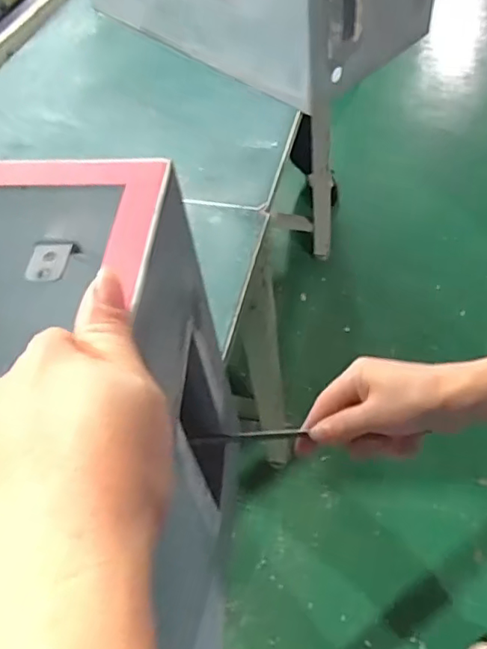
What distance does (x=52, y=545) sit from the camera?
0.140 metres

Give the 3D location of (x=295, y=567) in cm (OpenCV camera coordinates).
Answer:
(10.2, 44.4, 111.7)

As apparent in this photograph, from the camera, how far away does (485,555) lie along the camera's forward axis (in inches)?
43.31

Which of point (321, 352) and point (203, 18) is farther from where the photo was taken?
point (321, 352)

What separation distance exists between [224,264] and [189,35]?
430 mm

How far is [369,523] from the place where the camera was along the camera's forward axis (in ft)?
3.883

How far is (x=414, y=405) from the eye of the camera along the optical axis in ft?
1.193

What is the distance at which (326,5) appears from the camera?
2.214 ft

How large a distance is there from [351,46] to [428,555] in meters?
0.927

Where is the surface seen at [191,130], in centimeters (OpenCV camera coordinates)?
(-7.1, -27.1, 77.9)

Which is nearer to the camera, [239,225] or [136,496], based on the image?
[136,496]

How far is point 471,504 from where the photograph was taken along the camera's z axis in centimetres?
114.8

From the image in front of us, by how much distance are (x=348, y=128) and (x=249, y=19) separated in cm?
97.8

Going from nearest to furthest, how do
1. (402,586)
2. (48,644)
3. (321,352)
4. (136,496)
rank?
(48,644), (136,496), (402,586), (321,352)

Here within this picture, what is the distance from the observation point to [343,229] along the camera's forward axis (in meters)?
1.493

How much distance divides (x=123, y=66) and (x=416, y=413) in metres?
0.768

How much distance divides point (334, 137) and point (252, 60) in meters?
0.922

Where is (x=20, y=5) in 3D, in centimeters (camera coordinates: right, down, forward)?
(-39.5, -56.8, 99.9)

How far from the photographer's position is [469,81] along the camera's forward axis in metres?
1.943

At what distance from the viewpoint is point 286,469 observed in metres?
1.224

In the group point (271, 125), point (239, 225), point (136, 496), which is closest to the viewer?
point (136, 496)

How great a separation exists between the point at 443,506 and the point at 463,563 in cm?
10.5
